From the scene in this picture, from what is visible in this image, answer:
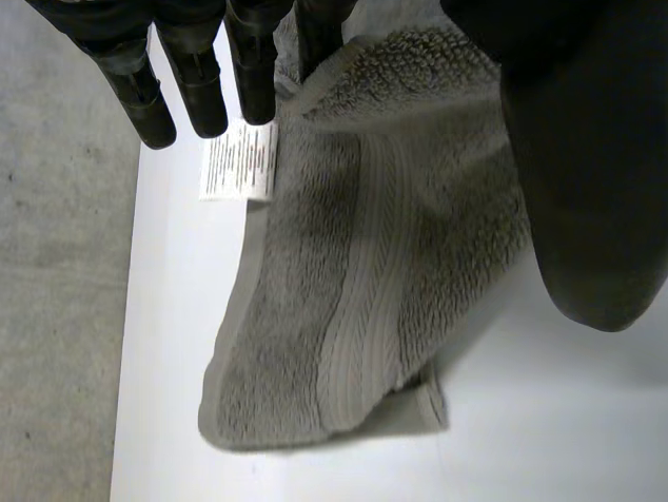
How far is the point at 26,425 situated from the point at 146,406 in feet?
0.55

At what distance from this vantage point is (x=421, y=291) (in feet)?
0.59

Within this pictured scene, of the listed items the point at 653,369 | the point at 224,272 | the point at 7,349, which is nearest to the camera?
the point at 653,369

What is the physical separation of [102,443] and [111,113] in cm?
53.0

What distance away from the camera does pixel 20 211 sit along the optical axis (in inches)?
22.82

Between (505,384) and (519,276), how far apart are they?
4.5 cm

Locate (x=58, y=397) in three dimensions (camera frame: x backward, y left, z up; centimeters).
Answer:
(-54.4, 36.7, -19.5)

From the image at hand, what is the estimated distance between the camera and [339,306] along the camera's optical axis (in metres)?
0.20

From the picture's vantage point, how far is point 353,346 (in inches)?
7.49

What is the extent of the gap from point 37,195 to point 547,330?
2.257ft

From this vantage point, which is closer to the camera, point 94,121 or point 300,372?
point 300,372

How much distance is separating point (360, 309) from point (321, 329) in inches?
0.90

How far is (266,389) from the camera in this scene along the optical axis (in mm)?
204

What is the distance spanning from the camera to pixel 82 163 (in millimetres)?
656

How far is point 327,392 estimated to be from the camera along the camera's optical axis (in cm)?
19.1

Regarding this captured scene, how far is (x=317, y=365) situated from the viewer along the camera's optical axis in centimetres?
19.6

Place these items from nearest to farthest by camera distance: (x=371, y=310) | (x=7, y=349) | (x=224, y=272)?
(x=371, y=310)
(x=224, y=272)
(x=7, y=349)

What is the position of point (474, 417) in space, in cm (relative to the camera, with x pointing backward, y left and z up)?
(-17.8, -6.1, -7.2)

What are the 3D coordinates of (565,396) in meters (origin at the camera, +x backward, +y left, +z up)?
(-0.154, -0.087, -0.055)

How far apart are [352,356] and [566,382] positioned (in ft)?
0.28

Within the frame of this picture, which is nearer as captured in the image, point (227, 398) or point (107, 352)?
point (227, 398)

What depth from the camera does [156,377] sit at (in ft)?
1.58

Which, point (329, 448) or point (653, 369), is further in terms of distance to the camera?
point (329, 448)
